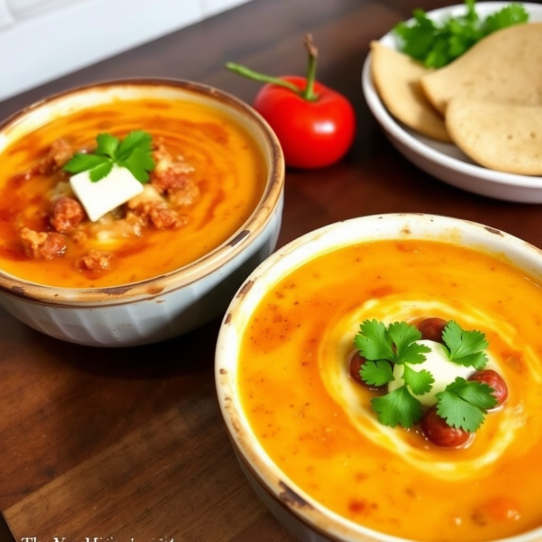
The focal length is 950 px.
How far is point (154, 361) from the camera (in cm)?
46.8
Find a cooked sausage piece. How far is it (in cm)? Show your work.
Location: (168, 170)
Opposite edges: (157, 144), (177, 188)
Apparent size = sqrt((177 - 157)^2 + (188 - 144)^2) = 48 px
Physical size: about 2.5 cm
Distance = focal length * physical size / apparent size = 950 * 2.5 / 48 = 49.5 cm
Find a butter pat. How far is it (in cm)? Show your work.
Location: (435, 368)
Opposite edges: (387, 385), (471, 367)
Apparent size = sqrt((471 - 387)^2 + (385 - 367)^2) = 86 px
Physical size: about 3.5 cm
Distance = focal length * physical size / apparent size = 950 * 3.5 / 86 = 38.7 cm
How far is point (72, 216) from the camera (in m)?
0.46
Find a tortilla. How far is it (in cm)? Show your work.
Location: (405, 91)
Opposite edges: (371, 42), (443, 141)
Apparent size = sqrt((443 - 371)^2 + (141 - 42)^2) = 122 px
Physical size: about 7.2 cm
Distance = focal length * physical size / apparent size = 950 * 7.2 / 122 = 56.1 cm
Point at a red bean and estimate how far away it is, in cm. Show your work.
Location: (442, 430)
Opposite edges: (422, 418), (464, 443)
Apparent size = sqrt((464 - 422)^2 + (443 - 418)^2) = 49 px
Physical size: about 1.9 cm
Distance = focal length * physical size / apparent size = 950 * 1.9 / 49 = 36.8 cm
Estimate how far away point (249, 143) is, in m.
0.50
